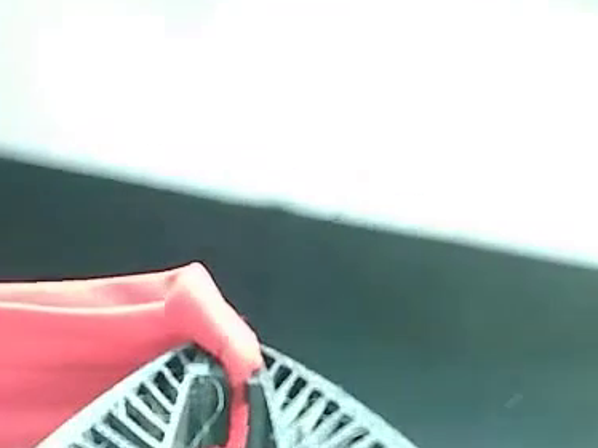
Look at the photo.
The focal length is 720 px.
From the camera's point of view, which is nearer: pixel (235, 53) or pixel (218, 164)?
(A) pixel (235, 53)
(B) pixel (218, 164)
(A)
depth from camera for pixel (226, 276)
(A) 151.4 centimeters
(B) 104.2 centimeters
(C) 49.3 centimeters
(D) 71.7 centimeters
(C)
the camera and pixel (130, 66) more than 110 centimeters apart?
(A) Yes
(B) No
(B)
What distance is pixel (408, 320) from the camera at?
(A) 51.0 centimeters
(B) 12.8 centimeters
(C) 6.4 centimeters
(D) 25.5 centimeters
(A)
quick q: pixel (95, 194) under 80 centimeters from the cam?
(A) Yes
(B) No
(A)
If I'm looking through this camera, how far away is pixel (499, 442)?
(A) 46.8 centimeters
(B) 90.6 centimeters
(A)
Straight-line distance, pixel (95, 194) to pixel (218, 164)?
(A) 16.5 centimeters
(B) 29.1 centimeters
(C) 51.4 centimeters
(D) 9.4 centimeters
(D)
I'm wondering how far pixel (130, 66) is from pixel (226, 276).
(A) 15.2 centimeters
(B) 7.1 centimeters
(A)
